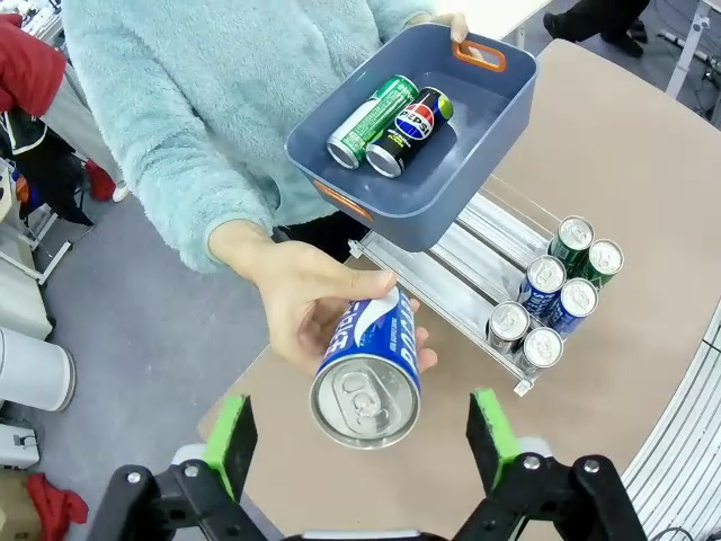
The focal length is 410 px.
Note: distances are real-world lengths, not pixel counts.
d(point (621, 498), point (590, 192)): 71.0 cm.
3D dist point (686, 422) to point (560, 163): 57.7 cm.
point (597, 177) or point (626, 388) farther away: Point (597, 177).
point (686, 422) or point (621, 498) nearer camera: Point (621, 498).
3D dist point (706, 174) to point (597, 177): 27.9 cm.
